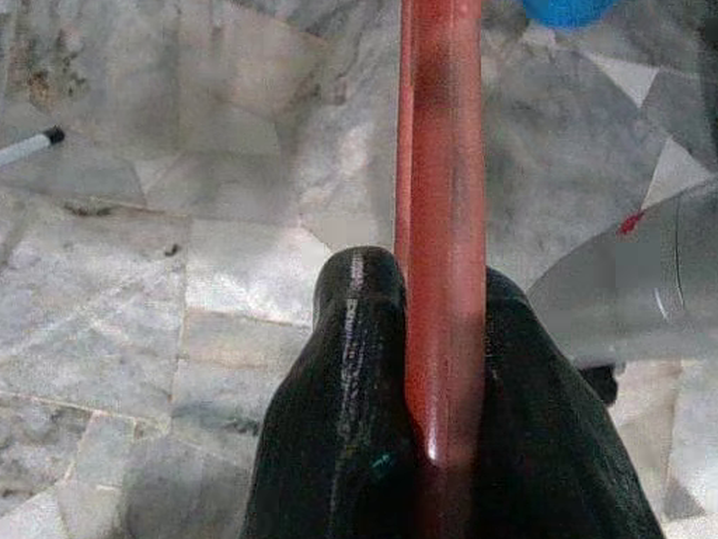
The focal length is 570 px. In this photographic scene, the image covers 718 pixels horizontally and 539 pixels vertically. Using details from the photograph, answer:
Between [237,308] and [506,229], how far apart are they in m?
0.439

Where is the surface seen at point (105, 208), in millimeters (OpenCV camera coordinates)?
(-390, -95, 893)

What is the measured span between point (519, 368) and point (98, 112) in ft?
3.422

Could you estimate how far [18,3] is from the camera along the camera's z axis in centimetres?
105.6

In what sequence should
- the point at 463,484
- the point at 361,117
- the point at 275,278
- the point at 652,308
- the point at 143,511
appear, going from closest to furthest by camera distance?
the point at 463,484, the point at 652,308, the point at 143,511, the point at 275,278, the point at 361,117

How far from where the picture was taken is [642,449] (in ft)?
2.610

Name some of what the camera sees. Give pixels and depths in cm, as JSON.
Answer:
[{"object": "pink bar", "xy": [446, 174], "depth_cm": 6.4}]

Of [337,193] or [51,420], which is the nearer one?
[51,420]

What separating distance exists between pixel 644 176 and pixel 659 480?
0.490m

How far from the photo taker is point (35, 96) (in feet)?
3.198

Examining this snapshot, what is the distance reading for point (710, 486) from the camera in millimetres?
785

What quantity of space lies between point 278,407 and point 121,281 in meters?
0.856

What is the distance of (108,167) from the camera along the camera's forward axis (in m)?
0.921

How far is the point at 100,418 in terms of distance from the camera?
77.8 cm

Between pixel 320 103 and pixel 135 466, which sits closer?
pixel 135 466

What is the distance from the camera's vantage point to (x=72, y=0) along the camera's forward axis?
1.060 metres

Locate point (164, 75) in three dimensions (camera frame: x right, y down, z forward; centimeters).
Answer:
(-33.9, -34.0, 99.8)

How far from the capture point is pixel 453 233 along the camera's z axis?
6.3 centimetres
